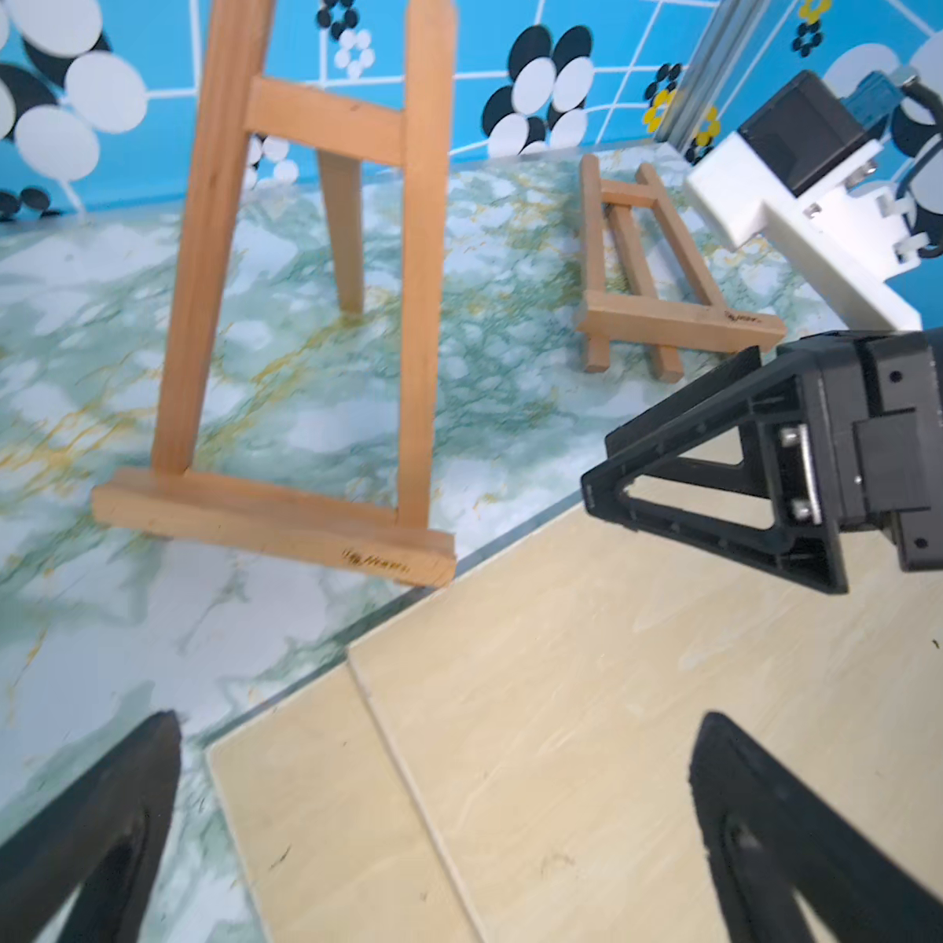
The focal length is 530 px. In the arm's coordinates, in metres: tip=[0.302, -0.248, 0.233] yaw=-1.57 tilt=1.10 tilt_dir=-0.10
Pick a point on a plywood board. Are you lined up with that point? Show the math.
Plywood board: pixel (345, 875)
Spot straight below the gripper: (344, 807)
Offset right in the picture ≈ 0.003 m
Offset up in the picture ≈ -0.026 m
Picture right, in the arm's axes = (cos(yaw), sin(yaw)) = (cos(-1.57), sin(-1.57)) = (0.001, -1.000)
Picture up, in the arm's axes = (-sin(yaw), cos(yaw)) = (1.000, 0.001)
Move = offset right · picture right + offset up · picture up = 0.003 · (0.001, -1.000) + (-0.026) · (1.000, 0.001) = (-0.026, -0.003) m
Goal = tip + move = (0.302, -0.248) + (-0.026, -0.003) = (0.276, -0.251) m
Distance to move = √((-0.026)² + (-0.003)²) = 0.026 m
Lined up (within 0.02 m)? 0.026 ≥ 0.02, so no
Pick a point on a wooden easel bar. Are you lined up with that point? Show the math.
Wooden easel bar: pixel (355, 129)
Spot straight below the gripper: (344, 807)
Offset right in the picture ≈ -0.029 m (measured in the arm's xy plane; from this camera angle, the point appears right of the landing spot)
Offset up in the picture ≈ 0.215 m
Picture right, in the arm's axes = (cos(yaw), sin(yaw)) = (cos(-1.57), sin(-1.57)) = (0.001, -1.000)
Picture up, in the arm's axes = (-sin(yaw), cos(yaw)) = (1.000, 0.001)
Move = offset right · picture right + offset up · picture up = -0.029 · (0.001, -1.000) + 0.215 · (1.000, 0.001) = (0.215, 0.029) m
Goal = tip + move = (0.302, -0.248) + (0.215, 0.029) = (0.517, -0.219) m
Distance to move = √(0.215² + 0.029²) = 0.217 m
Lined up (within 0.02 m)? 0.217 ≥ 0.02, so no
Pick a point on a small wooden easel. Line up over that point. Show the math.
Small wooden easel: pixel (638, 319)
Spot straight below the gripper: (344, 807)
Offset right in the picture ≈ 0.214 m
Offset up in the picture ≈ 0.324 m
Picture right, in the arm's axes = (cos(yaw), sin(yaw)) = (cos(-1.57), sin(-1.57)) = (0.001, -1.000)
Picture up, in the arm's axes = (-sin(yaw), cos(yaw)) = (1.000, 0.001)
Move = offset right · picture right + offset up · picture up = 0.214 · (0.001, -1.000) + 0.324 · (1.000, 0.001) = (0.324, -0.214) m
Goal = tip + move = (0.302, -0.248) + (0.324, -0.214) = (0.626, -0.462) m
Distance to move = √(0.324² + (-0.214)²) = 0.388 m
Lined up already (within 0.02 m)? 0.388 ≥ 0.02, so no
